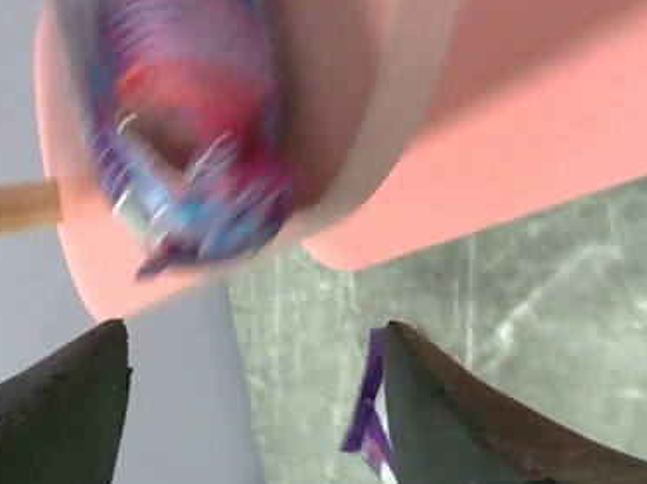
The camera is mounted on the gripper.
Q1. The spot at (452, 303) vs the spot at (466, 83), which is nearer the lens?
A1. spot at (466, 83)

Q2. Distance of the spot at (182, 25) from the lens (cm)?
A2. 14.6

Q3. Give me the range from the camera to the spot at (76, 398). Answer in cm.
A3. 10.5

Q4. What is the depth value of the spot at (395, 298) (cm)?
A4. 47.1

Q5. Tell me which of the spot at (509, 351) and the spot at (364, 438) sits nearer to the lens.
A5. spot at (509, 351)

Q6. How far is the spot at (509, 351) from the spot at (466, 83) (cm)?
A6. 15.2

